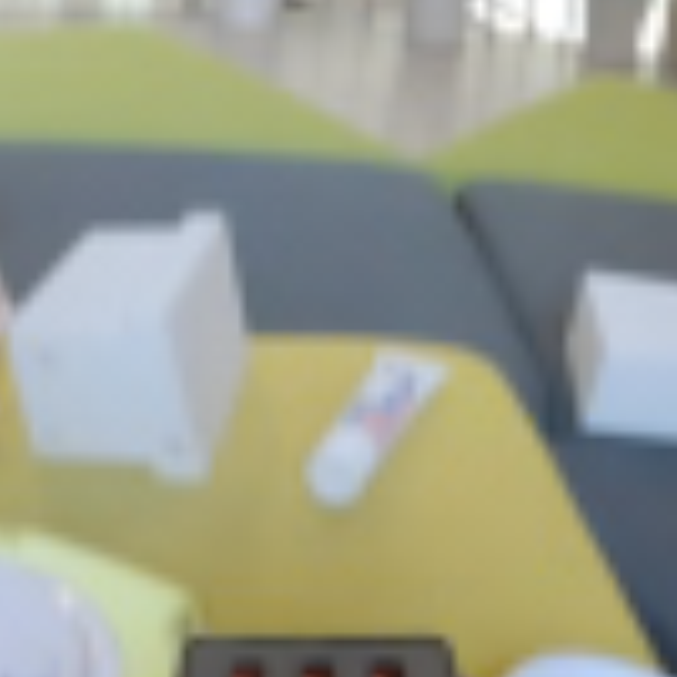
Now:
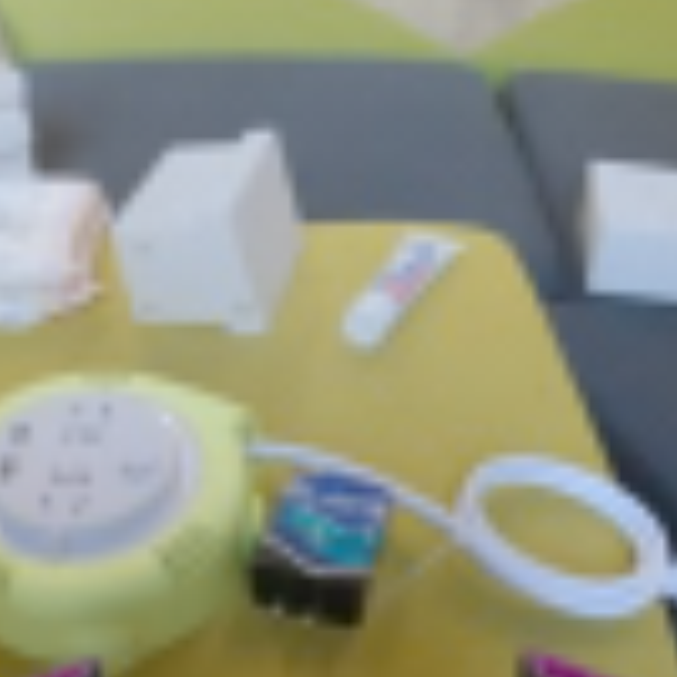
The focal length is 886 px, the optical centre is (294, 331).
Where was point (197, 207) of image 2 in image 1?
[121, 307]
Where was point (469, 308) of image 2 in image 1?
[463, 451]
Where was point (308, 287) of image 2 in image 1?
[259, 421]
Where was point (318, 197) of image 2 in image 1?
[266, 305]
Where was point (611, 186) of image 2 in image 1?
[611, 303]
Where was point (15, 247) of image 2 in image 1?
out of view
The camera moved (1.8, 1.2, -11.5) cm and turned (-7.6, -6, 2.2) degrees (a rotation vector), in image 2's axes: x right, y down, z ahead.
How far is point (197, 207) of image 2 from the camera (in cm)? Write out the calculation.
Match in image 1: (121, 307)
Lens distortion: small
With the camera's turn undone = (121, 307) rotated by (7.6, 6, -2.2) degrees = (211, 194)
Disparity in x = 211 - 197 = 14 px
Pixels from centre = 211 - 294 = -83 px
Depth = (focal length × move right - pixels from centre × move ahead) / disparity = (886 × 1.8 - (-83) × (-11.5)) / 14 = (1594.8 - 954.5) / 14 = 640.3 / 14 = 45.7 cm
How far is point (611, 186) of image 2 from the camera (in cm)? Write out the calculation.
Match in image 1: (611, 303)
Lens distortion: too large to triangulate
Depth by eye ≈ 61.6 cm
